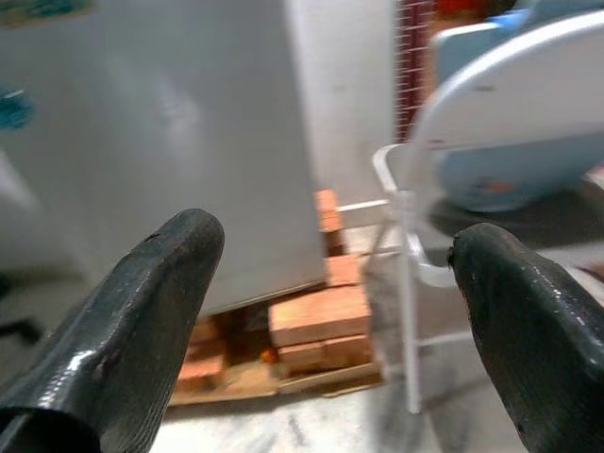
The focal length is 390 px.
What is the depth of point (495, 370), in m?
0.08
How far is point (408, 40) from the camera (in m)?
0.91
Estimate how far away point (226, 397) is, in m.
0.84
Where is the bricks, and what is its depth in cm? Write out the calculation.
Pixel: (317, 327)
Endpoints: (269, 323), (367, 307)
Span in the image = √((367 − 269)² + (323 − 307)²) = 99 px
Actual span ≈ 21.1 cm
Depth = focal length × actual span / span in the image = 390 × 21.1 / 99 = 83.1 cm
